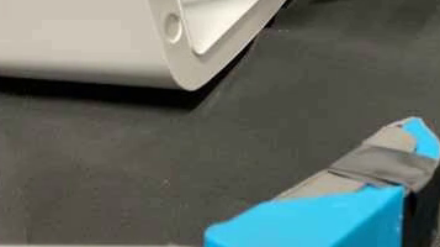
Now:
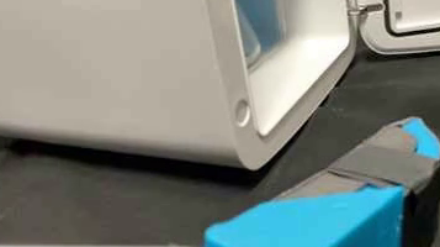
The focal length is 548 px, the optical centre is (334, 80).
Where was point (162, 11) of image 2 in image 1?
out of view
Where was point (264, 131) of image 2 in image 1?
[201, 50]
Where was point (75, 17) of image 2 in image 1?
out of view
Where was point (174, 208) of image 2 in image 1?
[106, 133]
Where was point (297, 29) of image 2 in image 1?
out of view
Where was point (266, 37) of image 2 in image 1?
out of view
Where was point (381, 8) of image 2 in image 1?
out of view
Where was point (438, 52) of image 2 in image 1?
out of view
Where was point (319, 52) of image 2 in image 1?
out of view
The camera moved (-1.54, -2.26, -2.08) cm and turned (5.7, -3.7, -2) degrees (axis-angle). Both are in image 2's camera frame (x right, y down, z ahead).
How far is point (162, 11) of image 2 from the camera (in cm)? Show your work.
Same point in image 1: out of view, so can't triangulate
Estimated depth: about 34.5 cm
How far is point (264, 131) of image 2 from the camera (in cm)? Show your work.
Same point in image 1: (201, 50)
Lens distortion: small
Corrected for the turn = (201, 50) rotated by (-5.7, 3.7, 2) degrees = (238, 101)
Shift in y = 101 - 131 = -30 px
Pixels from centre = 101 - 80 = 21 px
Depth = (focal length * move down - pixels from centre * move ahead) / shift = (548 * (-2.26) - 21 * (-2.08)) / (-30) = (-1238.48 - (-43.68)) / (-30) = -1194.8 / (-30) = 39.8 cm
